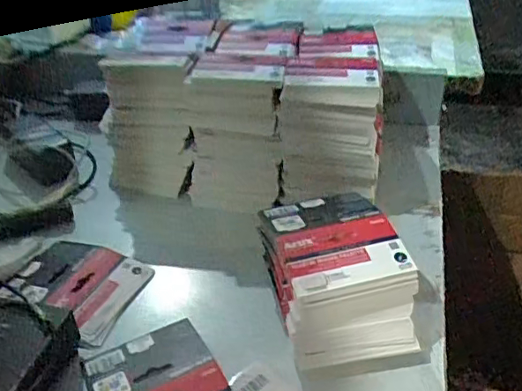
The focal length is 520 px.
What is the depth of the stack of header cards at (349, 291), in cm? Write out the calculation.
Edge pixels: (328, 195), (362, 361)
Real size ≈ 15.2 cm
Apparent size = √((362 - 328)² + (361 - 195)²) = 169 px
Depth = focal length · real size / apparent size = 520 · 15.2 / 169 = 46.8 cm
